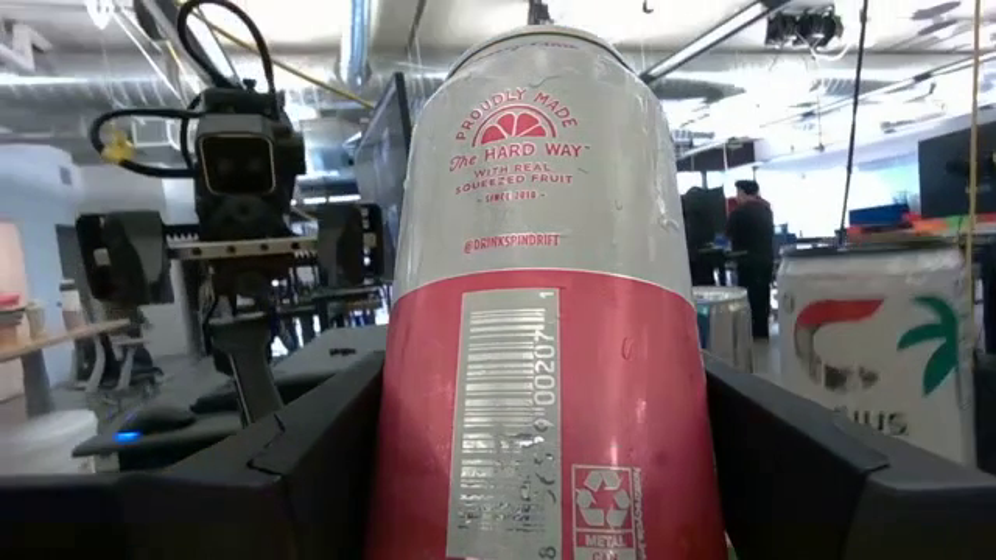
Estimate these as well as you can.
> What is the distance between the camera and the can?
8.1 cm
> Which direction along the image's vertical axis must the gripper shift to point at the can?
Up
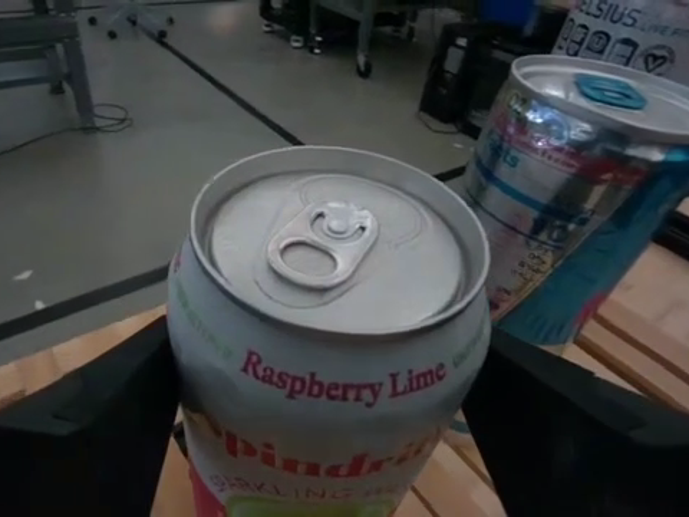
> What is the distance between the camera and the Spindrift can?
7.0 cm
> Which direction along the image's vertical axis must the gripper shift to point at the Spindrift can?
Up
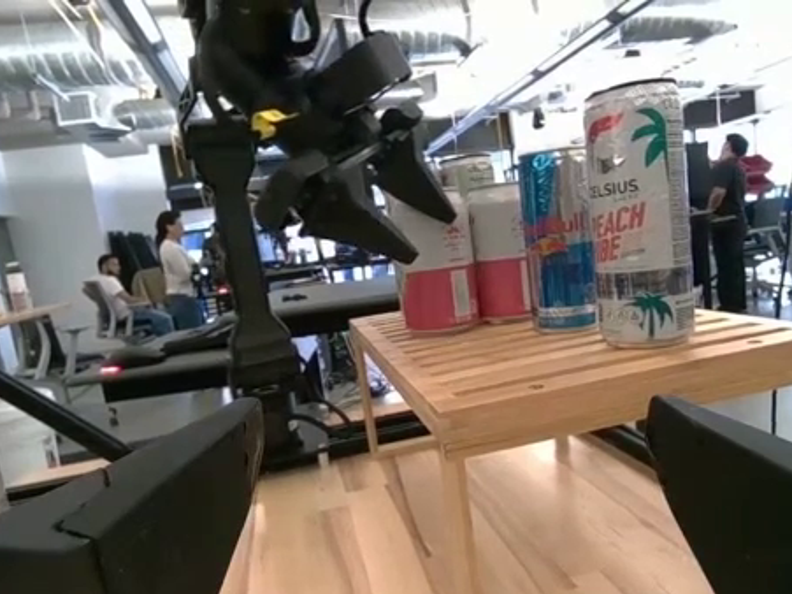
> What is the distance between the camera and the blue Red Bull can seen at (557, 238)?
41.5 cm
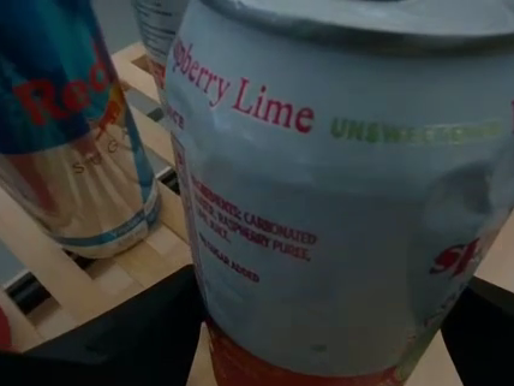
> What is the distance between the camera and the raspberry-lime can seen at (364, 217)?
5.1 cm
